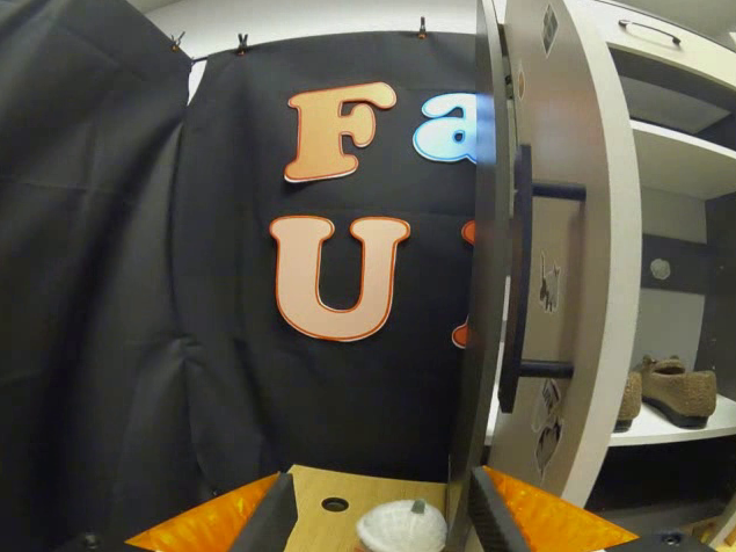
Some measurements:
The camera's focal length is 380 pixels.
Is it pixel (308, 252) or the white lidded pot @ (400, 537) that's closer to the camera?
=> The white lidded pot @ (400, 537)
The white lidded pot @ (400, 537) to pixel (556, 234), how far (cm)? Roughly is fine. Say it as you would aloud.
=> Forty-six centimetres
Estimate the camera's range to pixel (422, 387). Answer in cm. Roughly is fine. Say it as you would aloud.
=> Eighty-one centimetres
Is pixel (110, 202) nearer than 100 centimetres to the camera or not?
=> Yes
Which object lies further away from the lens, pixel (388, 443) or pixel (556, 234)?
=> Pixel (388, 443)
is pixel (225, 74) closer than 57 centimetres to the camera
=> No
What's the range from the camera to pixel (332, 273) (cm)? Roughly is fine. Say it as you would aloud.
=> Eighty-four centimetres
